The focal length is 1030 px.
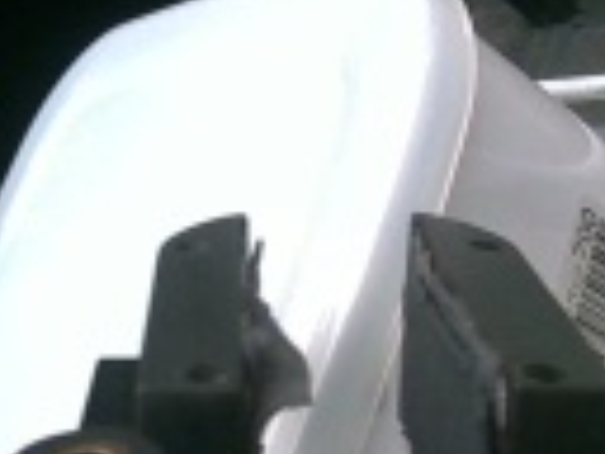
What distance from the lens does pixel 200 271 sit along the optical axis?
0.09 m

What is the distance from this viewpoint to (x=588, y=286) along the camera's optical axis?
5.92 inches

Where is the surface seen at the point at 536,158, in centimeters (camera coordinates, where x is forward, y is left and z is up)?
(13.6, -3.0, 0.9)

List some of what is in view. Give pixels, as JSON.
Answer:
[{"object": "white container", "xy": [210, 111]}]

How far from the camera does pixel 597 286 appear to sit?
0.15 m

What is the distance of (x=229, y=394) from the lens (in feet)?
0.24

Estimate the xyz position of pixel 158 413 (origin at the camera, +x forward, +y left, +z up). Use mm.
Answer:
(72, 10, -13)

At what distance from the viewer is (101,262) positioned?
0.622ft

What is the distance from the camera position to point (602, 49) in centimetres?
149.6

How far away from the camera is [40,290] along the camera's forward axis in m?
0.20

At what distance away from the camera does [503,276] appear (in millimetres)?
90
